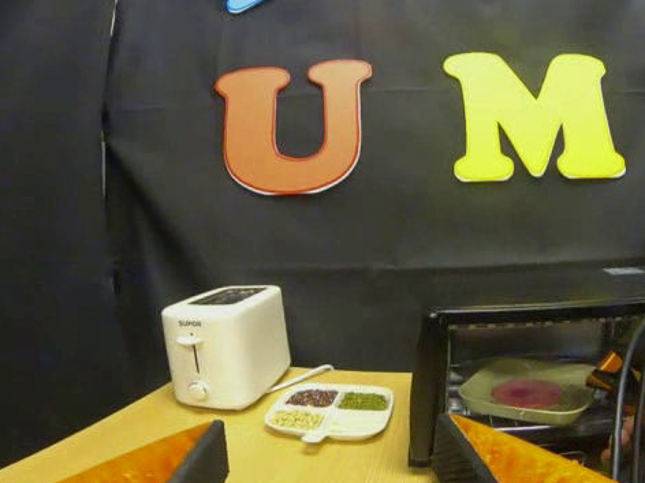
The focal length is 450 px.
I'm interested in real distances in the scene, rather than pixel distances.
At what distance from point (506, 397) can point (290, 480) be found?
0.24 metres

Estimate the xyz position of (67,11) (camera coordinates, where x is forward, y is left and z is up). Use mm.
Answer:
(703, 562, 566)

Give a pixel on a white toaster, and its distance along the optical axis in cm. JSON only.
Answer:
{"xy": [224, 345], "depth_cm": 52.5}

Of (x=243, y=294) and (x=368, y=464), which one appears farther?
(x=243, y=294)

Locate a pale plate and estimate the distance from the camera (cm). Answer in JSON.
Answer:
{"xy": [524, 393], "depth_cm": 40.9}

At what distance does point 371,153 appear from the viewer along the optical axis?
0.79 m

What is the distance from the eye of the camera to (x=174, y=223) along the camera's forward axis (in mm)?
857

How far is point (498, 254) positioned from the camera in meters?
0.74

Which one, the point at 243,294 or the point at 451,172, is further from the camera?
the point at 451,172

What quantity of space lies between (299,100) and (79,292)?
24.48 inches

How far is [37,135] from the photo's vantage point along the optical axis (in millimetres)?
692

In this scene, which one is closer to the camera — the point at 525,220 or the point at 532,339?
the point at 532,339

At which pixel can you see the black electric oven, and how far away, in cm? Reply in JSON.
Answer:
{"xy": [559, 302], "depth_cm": 35.1}

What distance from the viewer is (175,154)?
0.85 meters

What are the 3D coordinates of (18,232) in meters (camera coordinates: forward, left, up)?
(0.664, 0.563, 0.017)

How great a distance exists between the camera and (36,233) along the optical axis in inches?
27.55

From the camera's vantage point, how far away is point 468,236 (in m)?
0.76

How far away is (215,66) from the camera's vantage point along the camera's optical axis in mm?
832

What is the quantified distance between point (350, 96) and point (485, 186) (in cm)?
32.1

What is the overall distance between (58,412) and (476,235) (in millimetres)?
907
